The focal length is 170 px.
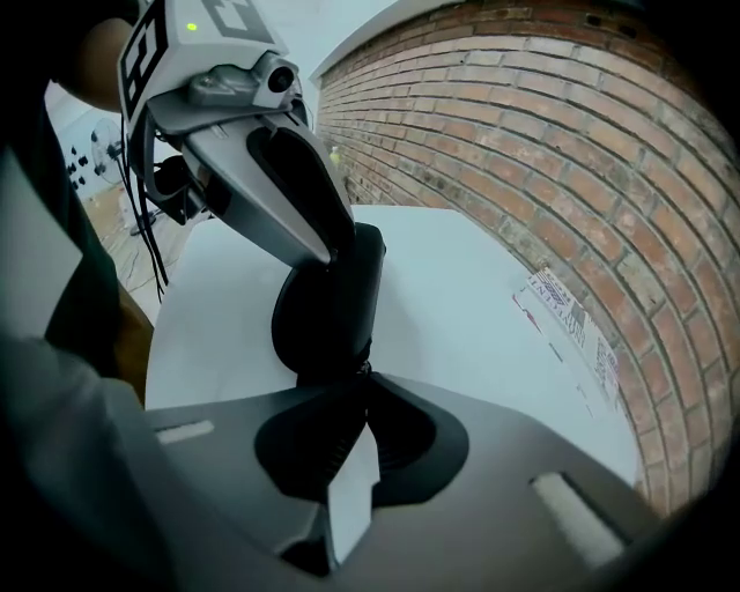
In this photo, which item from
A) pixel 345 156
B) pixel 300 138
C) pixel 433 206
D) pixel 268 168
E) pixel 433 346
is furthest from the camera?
pixel 345 156

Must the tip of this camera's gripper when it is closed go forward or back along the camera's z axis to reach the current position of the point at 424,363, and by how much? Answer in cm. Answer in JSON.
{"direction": "forward", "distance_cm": 3.8}

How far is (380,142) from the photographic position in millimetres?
666

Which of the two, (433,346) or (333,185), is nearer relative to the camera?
(333,185)

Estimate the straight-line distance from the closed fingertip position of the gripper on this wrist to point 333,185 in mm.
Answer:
131

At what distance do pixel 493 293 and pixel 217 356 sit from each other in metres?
0.329

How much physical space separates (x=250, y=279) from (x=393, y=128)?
808 mm

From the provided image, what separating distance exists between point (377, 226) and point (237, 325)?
0.244 meters

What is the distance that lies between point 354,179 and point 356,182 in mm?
35

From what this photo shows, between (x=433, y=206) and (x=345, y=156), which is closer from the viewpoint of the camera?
(x=433, y=206)

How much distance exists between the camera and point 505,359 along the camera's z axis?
158 mm

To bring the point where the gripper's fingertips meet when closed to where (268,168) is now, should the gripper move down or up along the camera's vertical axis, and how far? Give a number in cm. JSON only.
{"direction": "up", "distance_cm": 11.6}

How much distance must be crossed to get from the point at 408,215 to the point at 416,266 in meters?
0.163

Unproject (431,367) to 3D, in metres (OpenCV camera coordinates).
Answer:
(0.055, 0.068, 0.143)

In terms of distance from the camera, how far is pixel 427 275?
8.79 inches

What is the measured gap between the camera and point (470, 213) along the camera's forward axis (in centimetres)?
41.5

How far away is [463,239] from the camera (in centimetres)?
32.1

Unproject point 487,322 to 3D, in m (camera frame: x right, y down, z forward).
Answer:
(0.143, 0.039, 0.188)

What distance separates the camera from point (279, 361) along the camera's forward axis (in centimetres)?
12.0

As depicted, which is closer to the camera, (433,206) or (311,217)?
(311,217)

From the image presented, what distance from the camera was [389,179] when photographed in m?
0.689

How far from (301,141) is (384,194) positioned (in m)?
0.742

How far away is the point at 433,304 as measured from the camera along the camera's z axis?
192mm

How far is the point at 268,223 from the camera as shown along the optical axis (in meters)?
0.072

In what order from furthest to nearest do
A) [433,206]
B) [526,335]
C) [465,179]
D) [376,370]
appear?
[433,206] → [465,179] → [526,335] → [376,370]

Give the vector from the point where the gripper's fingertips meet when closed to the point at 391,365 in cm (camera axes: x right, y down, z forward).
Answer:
(2.5, 1.0, 3.2)

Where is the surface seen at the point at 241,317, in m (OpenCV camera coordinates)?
(-0.115, 0.024, 0.135)
